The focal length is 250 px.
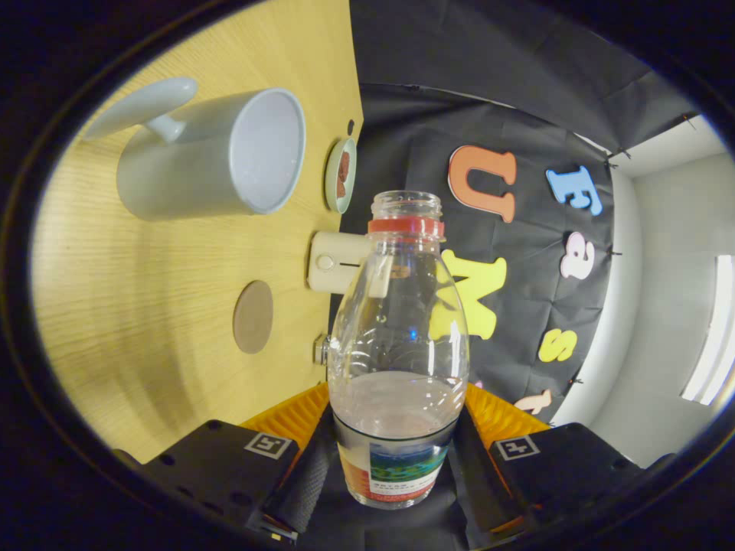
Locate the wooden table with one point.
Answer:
(129, 306)

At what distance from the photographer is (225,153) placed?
0.243 ft

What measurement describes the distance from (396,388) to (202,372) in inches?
7.41

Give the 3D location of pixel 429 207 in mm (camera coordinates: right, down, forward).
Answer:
(25, -33, 99)

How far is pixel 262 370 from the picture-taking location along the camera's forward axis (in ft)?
0.981

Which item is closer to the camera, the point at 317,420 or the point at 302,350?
the point at 317,420

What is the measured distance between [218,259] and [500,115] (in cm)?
115.2

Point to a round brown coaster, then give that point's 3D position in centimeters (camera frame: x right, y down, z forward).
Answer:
(253, 316), at (-13.8, 5.4, 27.8)

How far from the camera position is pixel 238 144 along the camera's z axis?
78 mm

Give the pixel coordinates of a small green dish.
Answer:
(341, 174)

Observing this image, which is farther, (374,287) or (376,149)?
(376,149)

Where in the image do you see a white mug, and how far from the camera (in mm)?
(213,157), 74 mm

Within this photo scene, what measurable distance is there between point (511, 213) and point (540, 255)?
9.71 inches

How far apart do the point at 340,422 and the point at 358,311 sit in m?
0.060

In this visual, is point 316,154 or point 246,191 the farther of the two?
point 316,154

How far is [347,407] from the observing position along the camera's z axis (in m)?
0.092

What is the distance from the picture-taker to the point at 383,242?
10.0 centimetres

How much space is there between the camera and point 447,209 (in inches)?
32.01

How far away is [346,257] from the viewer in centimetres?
46.0

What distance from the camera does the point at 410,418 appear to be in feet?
0.274

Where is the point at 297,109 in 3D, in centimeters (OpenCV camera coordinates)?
(-4.6, -11.5, 11.6)

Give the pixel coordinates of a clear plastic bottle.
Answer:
[398, 337]

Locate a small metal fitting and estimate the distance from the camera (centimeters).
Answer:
(321,349), 60.9 centimeters
